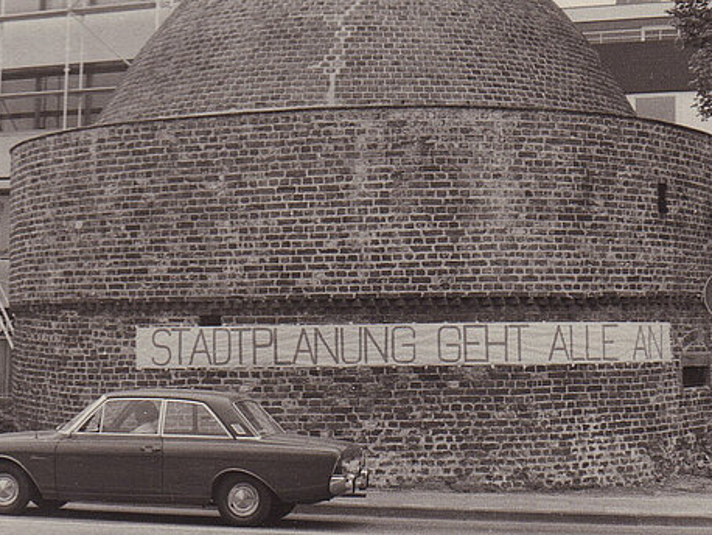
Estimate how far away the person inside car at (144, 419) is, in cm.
1104.7
